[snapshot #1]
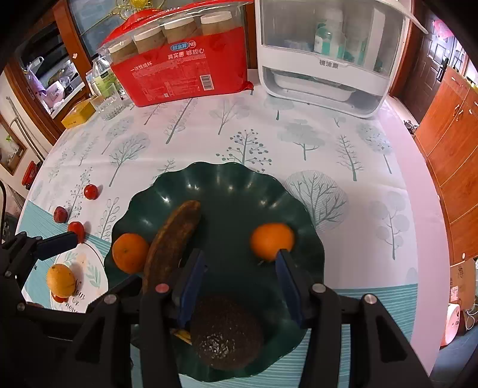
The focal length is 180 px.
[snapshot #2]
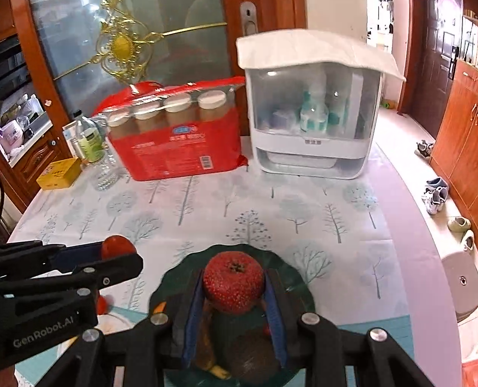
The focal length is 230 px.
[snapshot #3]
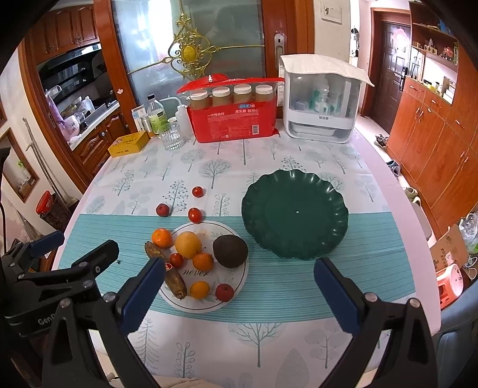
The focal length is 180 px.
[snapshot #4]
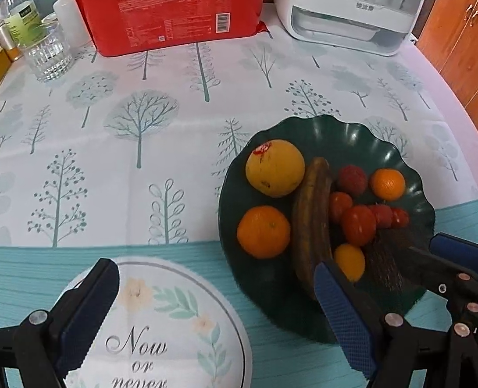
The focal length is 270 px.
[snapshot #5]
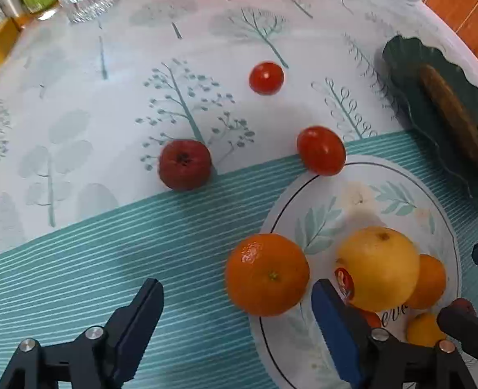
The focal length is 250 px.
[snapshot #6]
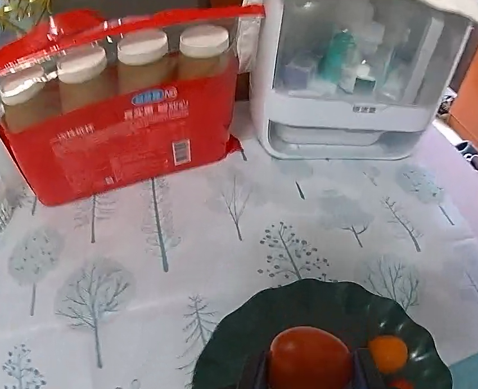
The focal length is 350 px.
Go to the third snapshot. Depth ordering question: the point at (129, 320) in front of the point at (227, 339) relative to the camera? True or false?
True.

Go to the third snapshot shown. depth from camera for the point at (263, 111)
Approximately 20.5 inches.

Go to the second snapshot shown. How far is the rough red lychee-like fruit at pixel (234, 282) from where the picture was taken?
Approximately 3.9 inches.

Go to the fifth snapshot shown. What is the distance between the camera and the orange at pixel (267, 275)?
Approximately 4.6 inches.

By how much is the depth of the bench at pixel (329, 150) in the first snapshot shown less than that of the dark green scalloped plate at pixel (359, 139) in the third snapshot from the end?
2.0 inches.

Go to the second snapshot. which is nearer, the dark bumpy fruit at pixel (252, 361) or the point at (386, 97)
The dark bumpy fruit at pixel (252, 361).

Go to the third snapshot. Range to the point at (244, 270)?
Approximately 13.0 inches.

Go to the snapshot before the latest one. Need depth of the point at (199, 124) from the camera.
Approximately 7.2 inches.

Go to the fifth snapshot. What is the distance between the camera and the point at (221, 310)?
Approximately 5.6 inches.

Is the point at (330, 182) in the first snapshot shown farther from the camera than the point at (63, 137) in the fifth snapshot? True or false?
True.

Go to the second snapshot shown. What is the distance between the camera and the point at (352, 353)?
Approximately 2.3 inches.

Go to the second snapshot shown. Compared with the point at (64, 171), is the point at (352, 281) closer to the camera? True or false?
True.

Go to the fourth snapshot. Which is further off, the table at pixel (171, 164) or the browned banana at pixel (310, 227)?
The table.

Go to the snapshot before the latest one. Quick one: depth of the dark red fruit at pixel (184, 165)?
Approximately 5.6 inches.

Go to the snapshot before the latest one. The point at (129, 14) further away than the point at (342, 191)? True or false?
True.

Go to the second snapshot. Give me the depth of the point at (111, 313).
Approximately 12.1 inches.

